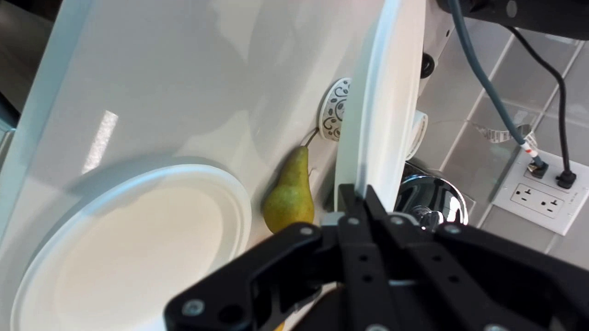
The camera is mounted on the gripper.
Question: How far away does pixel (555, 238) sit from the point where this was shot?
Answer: 55.3cm

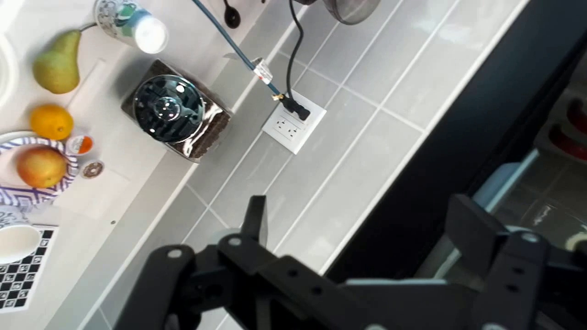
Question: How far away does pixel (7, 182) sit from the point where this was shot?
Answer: 64.9cm

